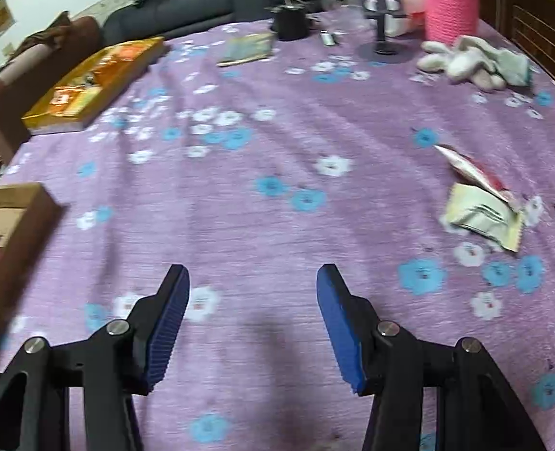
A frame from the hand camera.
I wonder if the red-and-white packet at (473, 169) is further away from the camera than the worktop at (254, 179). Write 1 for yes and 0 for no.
0
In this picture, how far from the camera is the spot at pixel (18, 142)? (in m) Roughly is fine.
about 0.93m
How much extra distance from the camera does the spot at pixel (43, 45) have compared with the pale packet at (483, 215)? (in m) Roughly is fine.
about 0.77m
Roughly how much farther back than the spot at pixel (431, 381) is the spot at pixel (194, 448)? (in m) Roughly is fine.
about 0.05m
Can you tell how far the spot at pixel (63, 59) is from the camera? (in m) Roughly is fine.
about 1.06m
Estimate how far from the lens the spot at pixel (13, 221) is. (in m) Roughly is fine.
about 0.26m
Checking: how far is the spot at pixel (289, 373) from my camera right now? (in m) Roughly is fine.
about 0.13m
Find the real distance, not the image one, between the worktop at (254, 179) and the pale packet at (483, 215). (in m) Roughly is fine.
about 0.16m
